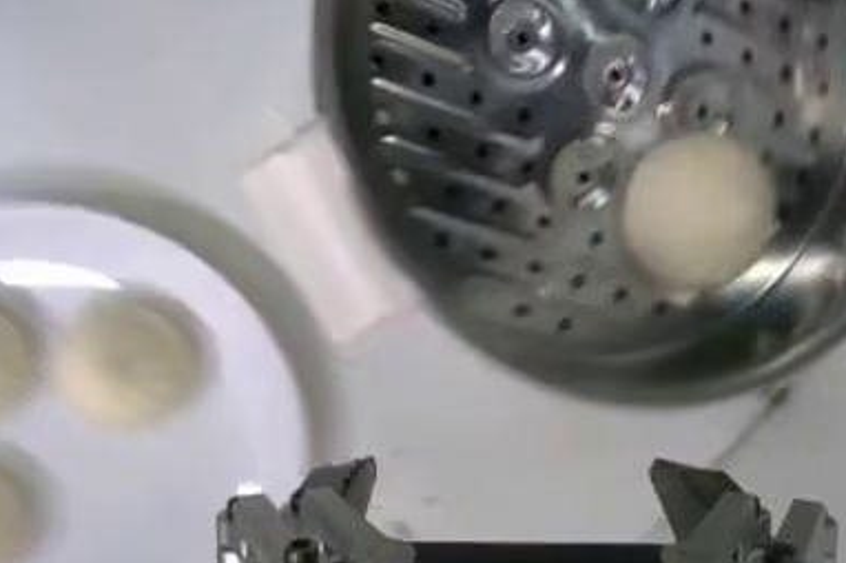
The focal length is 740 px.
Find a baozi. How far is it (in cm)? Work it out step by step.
Position in the image: (696, 207)
Opposite edges: (632, 263), (761, 157)
Span in the image = √((761 − 632)² + (263 − 157)²) = 167 px
Actual span ≈ 7.9 cm
Depth = focal length × actual span / span in the image = 740 × 7.9 / 167 = 35.0 cm
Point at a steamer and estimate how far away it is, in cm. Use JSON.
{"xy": [497, 136], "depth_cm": 35.3}
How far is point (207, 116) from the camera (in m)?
0.46
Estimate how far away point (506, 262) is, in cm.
36.3
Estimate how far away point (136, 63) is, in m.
0.45
